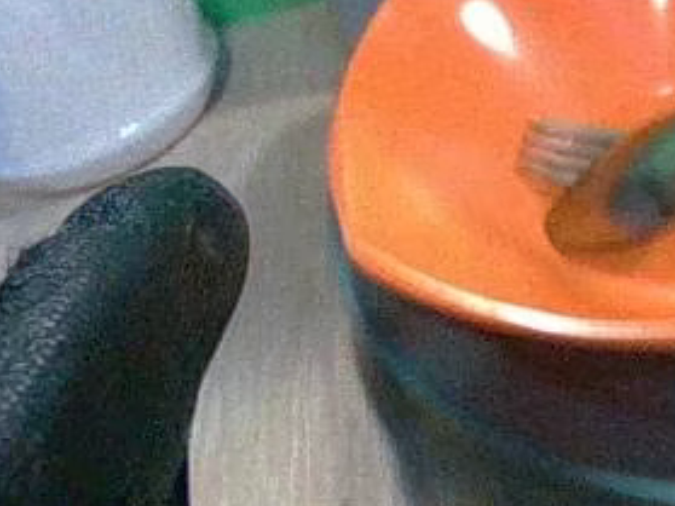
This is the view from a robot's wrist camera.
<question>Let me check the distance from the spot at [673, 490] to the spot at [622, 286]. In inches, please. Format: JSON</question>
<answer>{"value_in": 3.2}</answer>
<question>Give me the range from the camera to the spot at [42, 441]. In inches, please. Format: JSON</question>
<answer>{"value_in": 2.6}</answer>
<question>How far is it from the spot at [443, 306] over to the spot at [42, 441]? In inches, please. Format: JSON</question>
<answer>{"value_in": 5.3}</answer>
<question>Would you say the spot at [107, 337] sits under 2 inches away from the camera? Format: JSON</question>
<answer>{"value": false}</answer>
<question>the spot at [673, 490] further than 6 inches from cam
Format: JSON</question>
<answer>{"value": true}</answer>
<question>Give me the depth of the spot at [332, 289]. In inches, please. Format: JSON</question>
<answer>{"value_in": 12.0}</answer>
